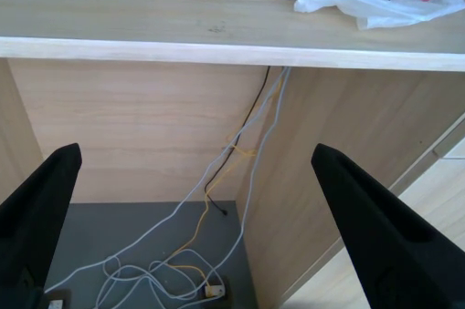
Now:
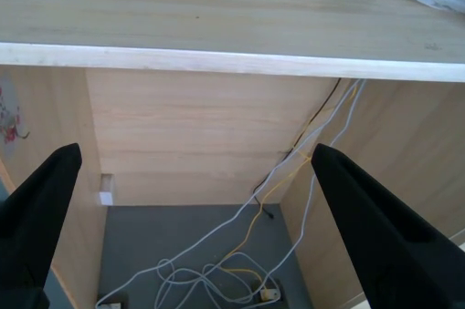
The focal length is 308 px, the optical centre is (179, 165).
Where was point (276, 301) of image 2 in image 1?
[220, 297]
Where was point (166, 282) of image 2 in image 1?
[110, 278]
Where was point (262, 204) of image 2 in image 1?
[217, 201]
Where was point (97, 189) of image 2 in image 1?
hidden
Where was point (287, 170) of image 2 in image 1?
[235, 167]
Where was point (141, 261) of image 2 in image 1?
[87, 257]
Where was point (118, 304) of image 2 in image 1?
[60, 301]
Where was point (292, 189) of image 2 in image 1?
[243, 185]
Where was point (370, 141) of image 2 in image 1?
[294, 135]
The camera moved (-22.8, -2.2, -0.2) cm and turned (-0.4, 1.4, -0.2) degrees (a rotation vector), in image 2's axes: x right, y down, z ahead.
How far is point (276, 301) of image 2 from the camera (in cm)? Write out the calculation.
In image 1: (220, 297)
Lens distortion: small
Without the rotation = (220, 297) rotated by (0.4, -1.4, 0.2) degrees = (212, 294)
Shift in x = 212 - 276 = -64 px
Pixels from centre = 212 - 179 = 33 px
Depth = (focal length * move right - pixels from centre * move ahead) / shift = (308 * (-22.8) - 33 * (-0.2)) / (-64) = (-7022.4 - (-6.6)) / (-64) = -7015.8 / (-64) = 109.6 cm
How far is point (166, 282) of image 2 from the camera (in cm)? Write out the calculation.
In image 1: (110, 278)
Lens distortion: small
Without the rotation = (110, 278) rotated by (0.4, -1.4, 0.2) degrees = (102, 276)
Shift in x = 102 - 166 = -64 px
Pixels from centre = 102 - 179 = -77 px
Depth = (focal length * move right - pixels from centre * move ahead) / shift = (308 * (-22.8) - (-77) * (-0.2)) / (-64) = (-7022.4 - 15.4) / (-64) = -7037.8 / (-64) = 110.0 cm
